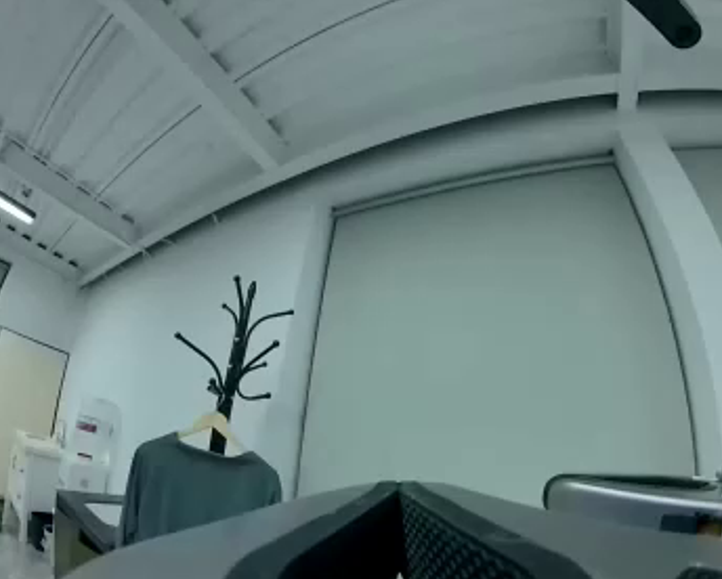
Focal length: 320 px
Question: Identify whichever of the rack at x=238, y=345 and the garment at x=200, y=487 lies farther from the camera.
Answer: rack

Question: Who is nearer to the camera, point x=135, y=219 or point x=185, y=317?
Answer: point x=185, y=317

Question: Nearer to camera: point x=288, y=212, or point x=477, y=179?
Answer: point x=477, y=179

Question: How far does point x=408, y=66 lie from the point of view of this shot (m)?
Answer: 1.48

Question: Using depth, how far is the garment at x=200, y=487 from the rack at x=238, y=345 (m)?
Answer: 0.48

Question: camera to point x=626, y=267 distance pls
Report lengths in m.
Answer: 1.06

